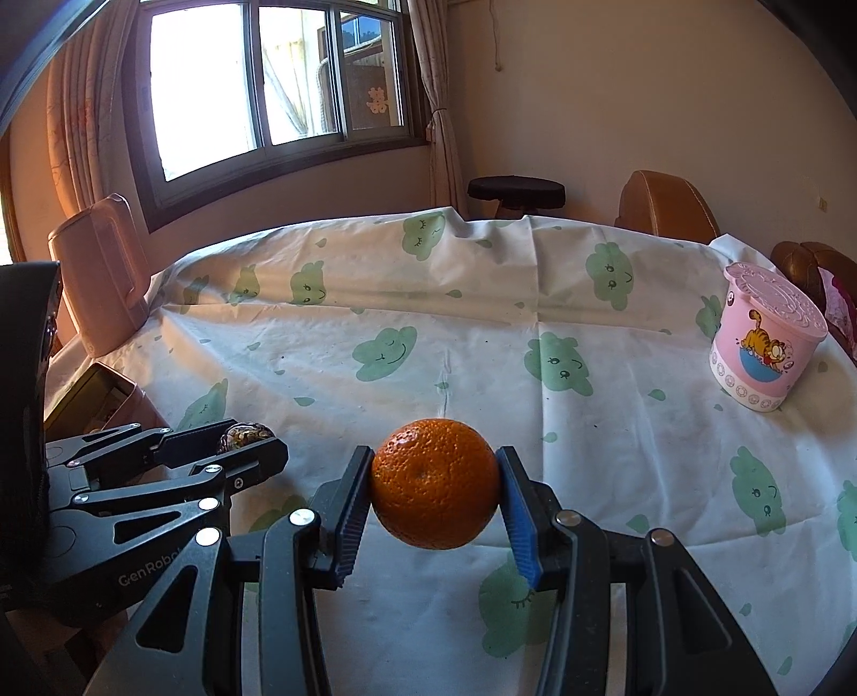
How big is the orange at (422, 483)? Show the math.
Actual size ≈ 4.2 cm
Edges: (370, 483), (501, 483)
Size in pixels = 501 - 370 = 131 px
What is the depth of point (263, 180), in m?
1.076
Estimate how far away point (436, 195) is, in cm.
205.0
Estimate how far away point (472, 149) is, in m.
2.013
